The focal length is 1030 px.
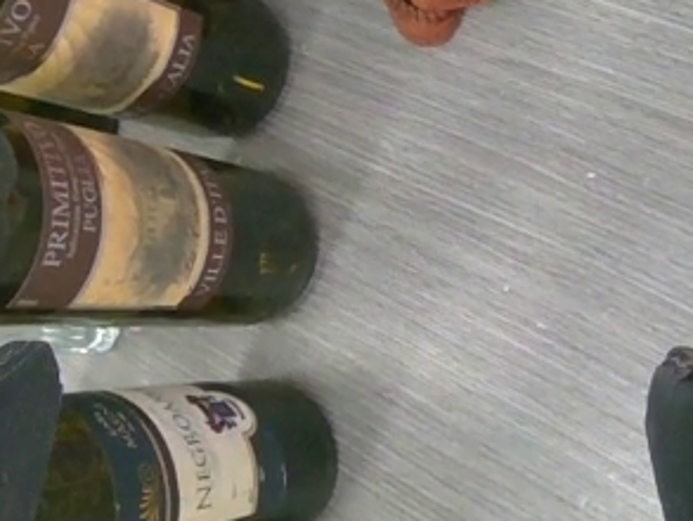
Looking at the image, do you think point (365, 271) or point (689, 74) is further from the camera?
point (365, 271)

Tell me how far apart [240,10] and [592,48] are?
6.15 inches

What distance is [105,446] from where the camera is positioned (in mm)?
345

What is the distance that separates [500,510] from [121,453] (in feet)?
0.537

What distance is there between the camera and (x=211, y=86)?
44.8cm

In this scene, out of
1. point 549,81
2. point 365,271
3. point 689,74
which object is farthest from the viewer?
point 365,271

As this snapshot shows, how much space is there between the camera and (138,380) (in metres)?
0.527

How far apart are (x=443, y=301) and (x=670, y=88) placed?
5.06 inches

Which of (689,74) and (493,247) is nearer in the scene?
(689,74)

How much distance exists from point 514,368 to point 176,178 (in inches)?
6.21

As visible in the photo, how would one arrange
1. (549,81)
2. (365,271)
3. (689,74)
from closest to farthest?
(689,74)
(549,81)
(365,271)

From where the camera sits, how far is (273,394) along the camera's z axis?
1.471 ft

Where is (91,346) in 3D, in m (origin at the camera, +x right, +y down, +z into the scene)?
(-0.134, 0.045, 0.541)

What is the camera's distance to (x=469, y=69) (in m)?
0.442

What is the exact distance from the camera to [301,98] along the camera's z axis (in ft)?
1.590

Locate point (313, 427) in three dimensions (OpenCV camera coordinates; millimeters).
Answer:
(-14, 73, 454)

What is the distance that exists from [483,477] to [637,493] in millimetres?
64

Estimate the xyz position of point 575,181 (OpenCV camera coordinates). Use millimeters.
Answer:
(94, -32, 416)

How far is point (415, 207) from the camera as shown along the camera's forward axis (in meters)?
0.451

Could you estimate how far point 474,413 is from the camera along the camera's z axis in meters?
0.433

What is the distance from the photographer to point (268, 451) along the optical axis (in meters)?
0.419

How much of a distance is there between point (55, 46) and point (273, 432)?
17.6 centimetres

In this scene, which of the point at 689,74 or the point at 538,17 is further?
the point at 538,17
